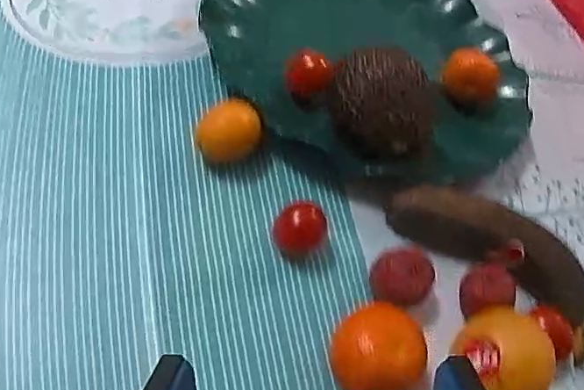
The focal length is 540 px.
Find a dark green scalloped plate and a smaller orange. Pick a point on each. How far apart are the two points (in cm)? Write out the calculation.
Dark green scalloped plate: at (278, 0), depth: about 37.0 cm
Smaller orange: at (376, 352), depth: about 22.8 cm
Offset in the image plane: about 22.8 cm
Depth offset = 37.0 - 22.8 = 14.2 cm
Distance = sqrt(offset in the image plane^2 + depth offset^2) = sqrt(22.8^2 + 14.2^2) = 26.9 cm
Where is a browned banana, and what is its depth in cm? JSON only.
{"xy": [453, 221], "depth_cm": 28.8}
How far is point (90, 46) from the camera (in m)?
0.314
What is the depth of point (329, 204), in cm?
30.2
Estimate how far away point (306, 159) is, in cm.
31.3
